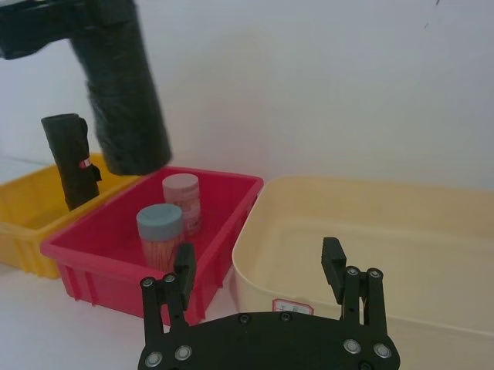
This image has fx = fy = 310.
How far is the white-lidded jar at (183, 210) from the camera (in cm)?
43.7
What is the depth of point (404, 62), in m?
0.402
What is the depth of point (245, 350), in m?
0.103
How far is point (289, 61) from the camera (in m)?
0.441
